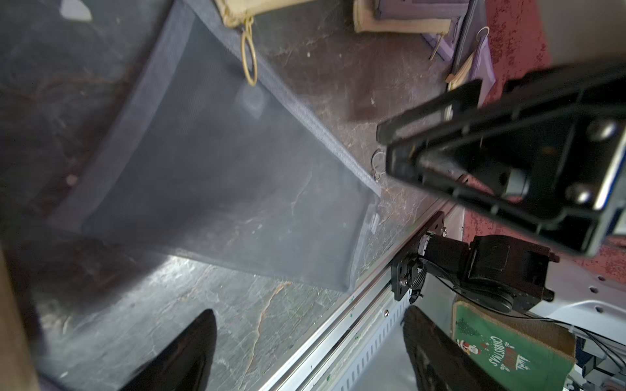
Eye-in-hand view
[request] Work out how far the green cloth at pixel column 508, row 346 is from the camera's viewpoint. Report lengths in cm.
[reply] Close to 59.8cm.
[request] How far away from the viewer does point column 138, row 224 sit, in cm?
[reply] 10.9cm from the camera.
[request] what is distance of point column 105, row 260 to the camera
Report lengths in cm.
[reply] Maybe 10.2cm.
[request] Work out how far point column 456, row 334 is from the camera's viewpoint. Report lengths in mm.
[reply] The depth is 698mm.
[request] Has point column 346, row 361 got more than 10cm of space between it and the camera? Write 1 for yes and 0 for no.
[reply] 1
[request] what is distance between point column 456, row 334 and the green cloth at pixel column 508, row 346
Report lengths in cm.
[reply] About 12.9cm, straight-line.
